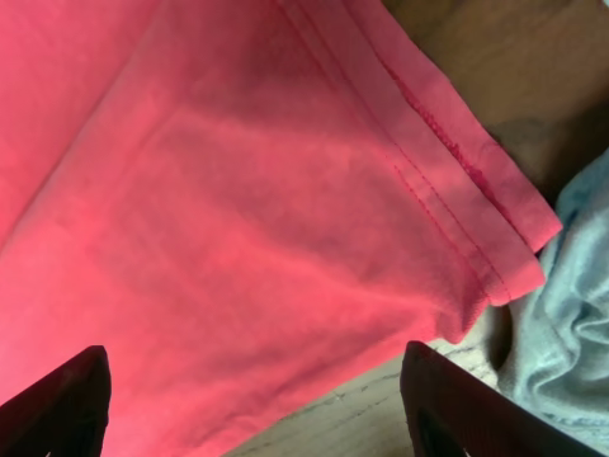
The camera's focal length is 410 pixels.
**Question:** If the red garment at column 193, row 183 were picked up and set down at the light blue garment at column 581, row 372, which way would it have moved across the image: left or right?
[1] left
[2] right
**Answer:** [2] right

**Question:** Which way, up or down in the image, would the red garment at column 193, row 183 have to slide to end up at the light blue garment at column 581, row 372?
[1] up
[2] down
**Answer:** [2] down

**Question:** moving the gripper 0.1 m forward: do the fingertips end up short of the light blue garment at column 581, row 372?
[1] Yes
[2] No
**Answer:** [2] No

